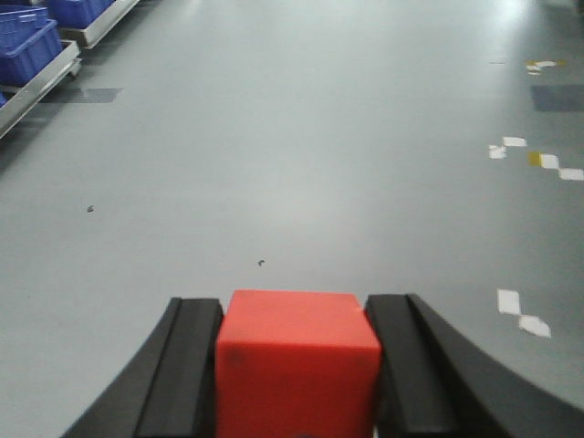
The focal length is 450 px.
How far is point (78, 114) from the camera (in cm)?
237.9
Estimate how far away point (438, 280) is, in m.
1.30
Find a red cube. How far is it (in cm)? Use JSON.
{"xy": [297, 366], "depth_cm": 10.1}
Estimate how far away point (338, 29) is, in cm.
293.8
